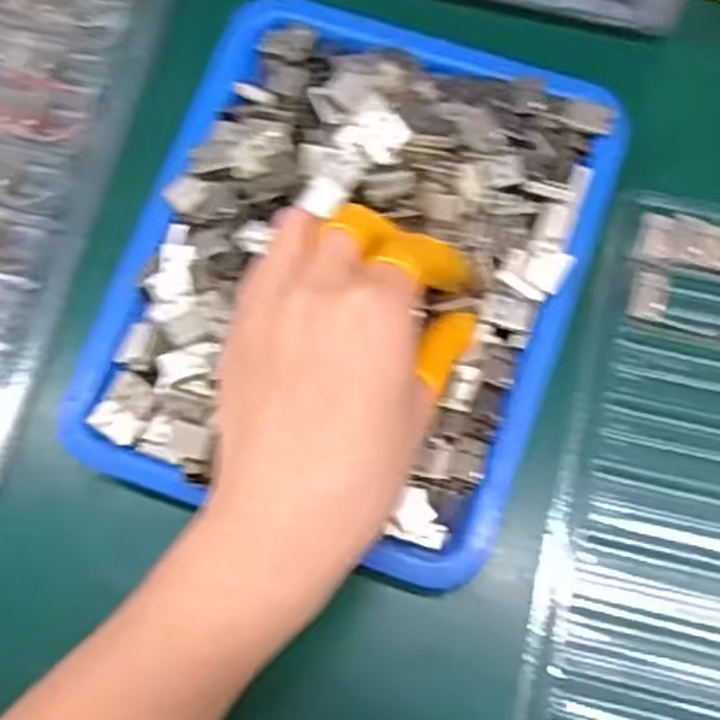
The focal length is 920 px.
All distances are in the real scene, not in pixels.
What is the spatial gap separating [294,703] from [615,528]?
14.4 cm

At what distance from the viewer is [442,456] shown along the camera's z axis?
354mm

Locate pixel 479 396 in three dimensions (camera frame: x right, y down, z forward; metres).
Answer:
(0.048, 0.015, 0.363)

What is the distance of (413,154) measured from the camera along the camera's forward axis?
366mm

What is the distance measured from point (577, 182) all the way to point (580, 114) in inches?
1.13

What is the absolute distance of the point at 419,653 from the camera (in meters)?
0.36

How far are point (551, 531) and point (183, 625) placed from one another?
0.15 meters

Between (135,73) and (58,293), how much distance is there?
0.11 m

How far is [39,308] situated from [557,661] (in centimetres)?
25.3

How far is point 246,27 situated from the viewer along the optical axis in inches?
15.80

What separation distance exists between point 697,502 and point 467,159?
165 millimetres

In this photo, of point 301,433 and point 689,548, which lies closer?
point 301,433

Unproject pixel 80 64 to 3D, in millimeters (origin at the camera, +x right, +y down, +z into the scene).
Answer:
(-121, -128, 413)

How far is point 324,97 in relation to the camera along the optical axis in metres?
0.38

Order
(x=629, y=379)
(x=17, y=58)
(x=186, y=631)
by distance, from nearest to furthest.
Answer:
(x=186, y=631) → (x=629, y=379) → (x=17, y=58)

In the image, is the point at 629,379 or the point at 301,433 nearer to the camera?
the point at 301,433

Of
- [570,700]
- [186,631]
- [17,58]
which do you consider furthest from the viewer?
[17,58]

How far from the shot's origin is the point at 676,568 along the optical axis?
36.0 centimetres

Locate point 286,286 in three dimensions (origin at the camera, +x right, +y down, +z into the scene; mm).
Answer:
(-23, -23, 300)

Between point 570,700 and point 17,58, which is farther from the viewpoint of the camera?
point 17,58

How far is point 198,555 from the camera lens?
28.7 cm

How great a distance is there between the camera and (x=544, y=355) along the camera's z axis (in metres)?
0.36

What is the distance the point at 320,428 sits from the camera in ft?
0.92
